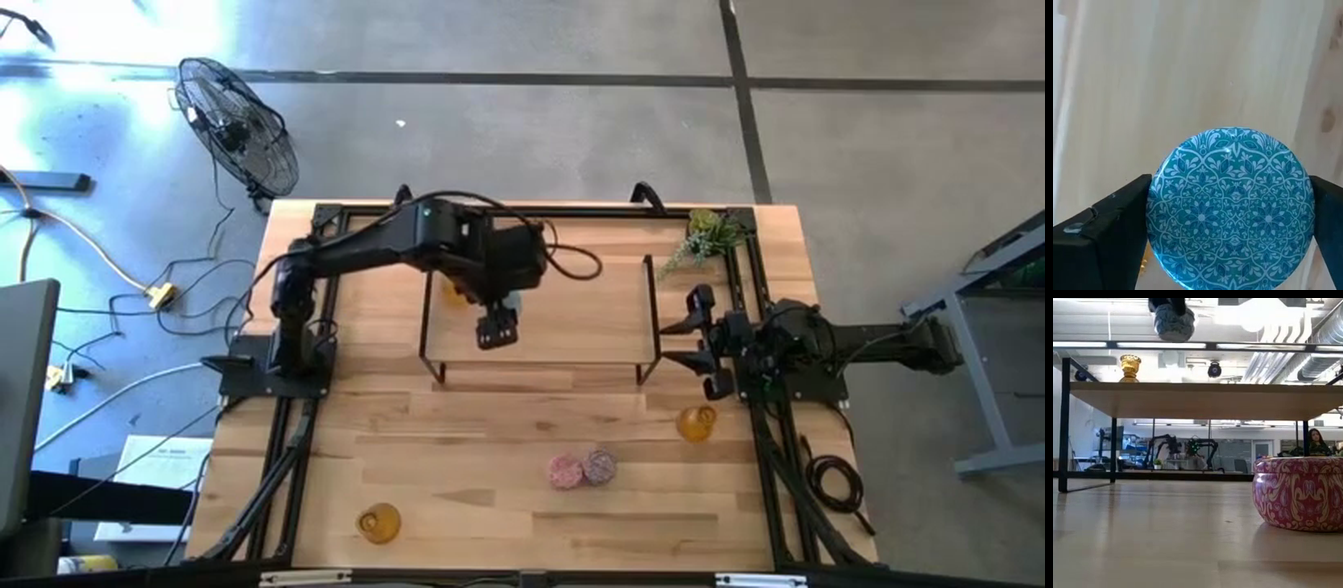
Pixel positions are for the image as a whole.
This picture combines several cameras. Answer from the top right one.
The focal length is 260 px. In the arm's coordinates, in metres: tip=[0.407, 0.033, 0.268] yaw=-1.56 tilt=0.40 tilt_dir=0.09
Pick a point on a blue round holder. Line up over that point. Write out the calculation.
Blue round holder: pixel (1230, 206)
Going straight down, the gripper lands at: (1230, 192)
Gap right in the picture ≈ -0.002 m
Gap up in the picture ≈ -0.002 m
Picture right, in the arm's axes = (cos(yaw), sin(yaw)) = (cos(-1.56), sin(-1.56)) = (0.011, -1.000)
Picture up, in the arm's axes = (-sin(yaw), cos(yaw)) = (1.000, 0.011)
Move = gap right · picture right + gap up · picture up = -0.002 · (0.011, -1.000) + (-0.002) · (1.000, 0.011) = (-0.002, 0.002) m
Goal = tip + move = (0.407, 0.033) + (-0.002, 0.002) = (0.405, 0.035) m
Distance to move = √((-0.002)² + 0.002²) = 0.003 m
Lined up before moving (within 0.02 m)? 0.003 < 0.02, so yes
